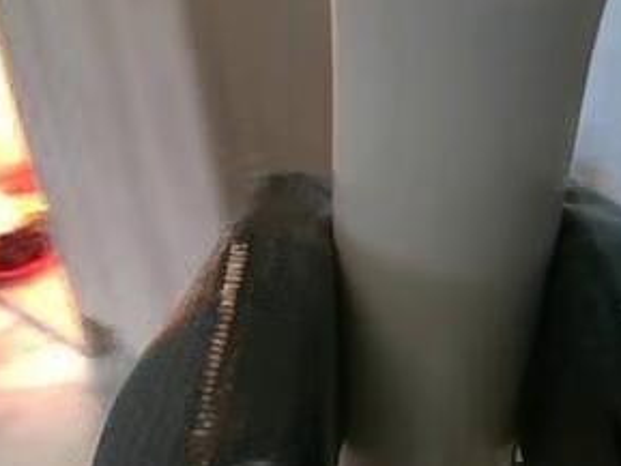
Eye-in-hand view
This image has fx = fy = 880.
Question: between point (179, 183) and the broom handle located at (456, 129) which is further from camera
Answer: The more distant is point (179, 183).

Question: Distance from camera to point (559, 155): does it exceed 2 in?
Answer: Yes.

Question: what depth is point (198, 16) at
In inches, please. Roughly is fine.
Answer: Depth: 33 in.

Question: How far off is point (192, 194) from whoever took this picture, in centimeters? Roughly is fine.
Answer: Maybe 96 cm.

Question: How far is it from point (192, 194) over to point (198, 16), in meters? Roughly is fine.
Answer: Around 0.21 m, point to point.

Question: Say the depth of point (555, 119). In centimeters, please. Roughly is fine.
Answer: Approximately 7 cm.

